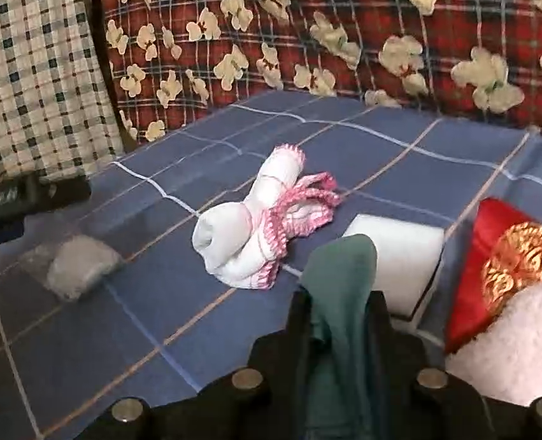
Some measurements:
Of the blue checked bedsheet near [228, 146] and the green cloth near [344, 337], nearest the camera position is the green cloth.
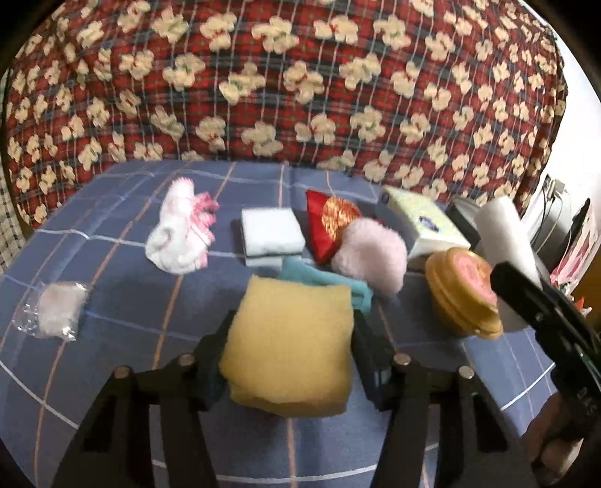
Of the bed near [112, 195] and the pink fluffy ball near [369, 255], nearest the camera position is the pink fluffy ball.
